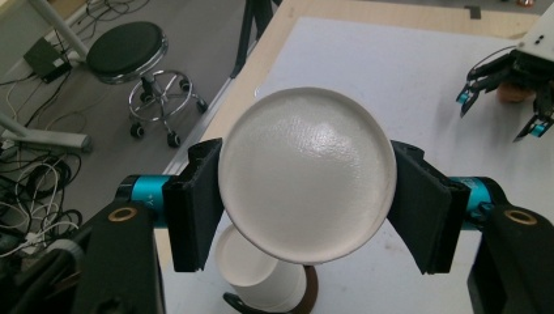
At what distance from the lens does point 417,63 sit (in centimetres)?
56.0

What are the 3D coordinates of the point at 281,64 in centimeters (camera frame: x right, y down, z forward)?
(0.9, -19.8, 60.8)

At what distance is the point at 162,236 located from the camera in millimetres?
453

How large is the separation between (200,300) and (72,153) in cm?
138.4

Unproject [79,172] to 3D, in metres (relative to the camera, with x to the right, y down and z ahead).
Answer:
(-0.946, 0.071, 1.343)

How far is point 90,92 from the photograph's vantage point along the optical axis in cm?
161.7

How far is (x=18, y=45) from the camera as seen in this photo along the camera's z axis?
4.529 feet

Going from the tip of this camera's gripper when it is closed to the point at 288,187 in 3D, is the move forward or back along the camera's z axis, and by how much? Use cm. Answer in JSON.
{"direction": "back", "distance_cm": 2.5}

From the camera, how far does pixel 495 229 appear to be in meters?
0.06

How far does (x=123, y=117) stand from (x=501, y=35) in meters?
1.56

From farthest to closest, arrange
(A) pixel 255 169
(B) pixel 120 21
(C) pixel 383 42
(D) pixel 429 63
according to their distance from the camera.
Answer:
(B) pixel 120 21
(C) pixel 383 42
(D) pixel 429 63
(A) pixel 255 169

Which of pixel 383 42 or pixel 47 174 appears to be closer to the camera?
pixel 383 42

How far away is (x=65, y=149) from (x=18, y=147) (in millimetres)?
310

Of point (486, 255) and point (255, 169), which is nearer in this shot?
point (486, 255)

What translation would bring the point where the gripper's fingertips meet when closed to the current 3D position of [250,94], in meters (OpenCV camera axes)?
(-0.066, -0.137, 0.477)

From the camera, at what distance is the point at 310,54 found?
61.3 cm

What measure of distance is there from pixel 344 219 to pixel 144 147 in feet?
4.72

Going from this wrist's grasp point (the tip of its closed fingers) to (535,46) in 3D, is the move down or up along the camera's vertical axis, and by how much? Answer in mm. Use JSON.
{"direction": "up", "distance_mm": 145}

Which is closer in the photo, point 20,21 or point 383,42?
point 383,42

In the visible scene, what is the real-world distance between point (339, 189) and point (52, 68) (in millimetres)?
2190

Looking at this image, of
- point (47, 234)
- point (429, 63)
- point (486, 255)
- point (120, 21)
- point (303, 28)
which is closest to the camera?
point (486, 255)

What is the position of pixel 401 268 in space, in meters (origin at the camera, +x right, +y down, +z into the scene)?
(0.167, 0.150, 0.379)

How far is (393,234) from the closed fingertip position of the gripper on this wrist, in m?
0.34

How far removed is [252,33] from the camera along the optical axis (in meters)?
1.49

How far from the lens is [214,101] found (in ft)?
4.67

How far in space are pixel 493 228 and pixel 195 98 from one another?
4.940ft

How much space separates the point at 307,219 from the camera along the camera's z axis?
0.09 m
